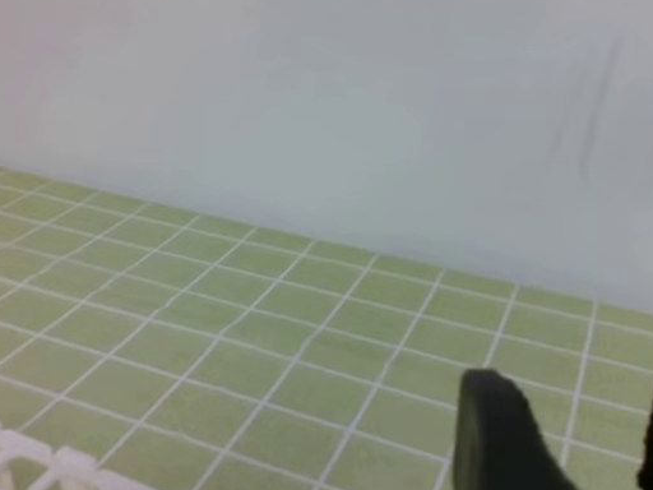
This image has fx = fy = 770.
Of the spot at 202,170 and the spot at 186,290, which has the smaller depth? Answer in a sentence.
The spot at 186,290 is the nearer one.

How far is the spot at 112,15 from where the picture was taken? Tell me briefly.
About 57.0cm from the camera.

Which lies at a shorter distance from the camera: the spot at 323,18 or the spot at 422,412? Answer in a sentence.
That's the spot at 422,412.

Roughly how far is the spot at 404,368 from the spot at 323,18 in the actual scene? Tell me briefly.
~23.4cm

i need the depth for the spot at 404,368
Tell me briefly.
43.2cm from the camera.

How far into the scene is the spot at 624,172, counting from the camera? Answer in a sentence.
I'd say 48.2cm.

